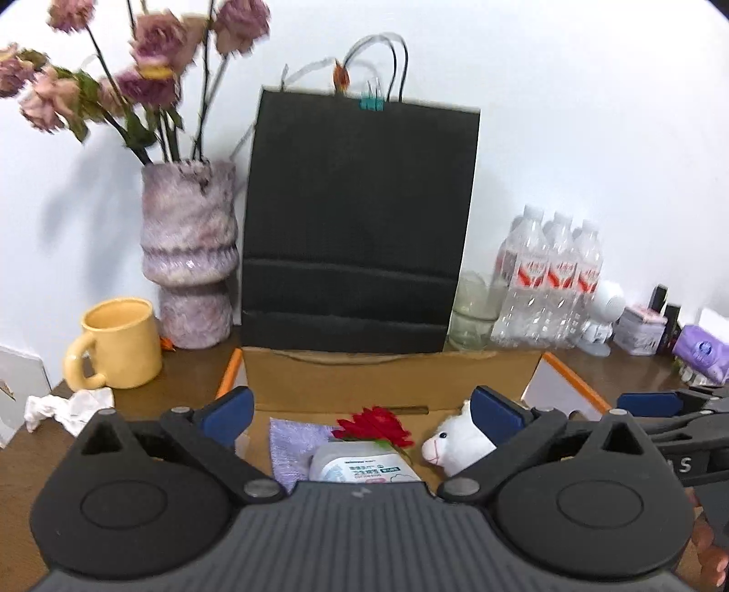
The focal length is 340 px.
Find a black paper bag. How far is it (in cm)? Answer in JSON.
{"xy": [356, 228], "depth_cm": 37.5}
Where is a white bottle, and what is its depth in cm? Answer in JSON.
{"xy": [360, 467], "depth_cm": 20.4}
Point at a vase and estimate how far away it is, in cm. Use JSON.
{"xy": [189, 251], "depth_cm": 35.6}
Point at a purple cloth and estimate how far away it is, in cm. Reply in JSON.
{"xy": [292, 444], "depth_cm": 26.4}
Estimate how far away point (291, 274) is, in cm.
38.7
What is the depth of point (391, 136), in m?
0.34
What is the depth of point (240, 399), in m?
0.12
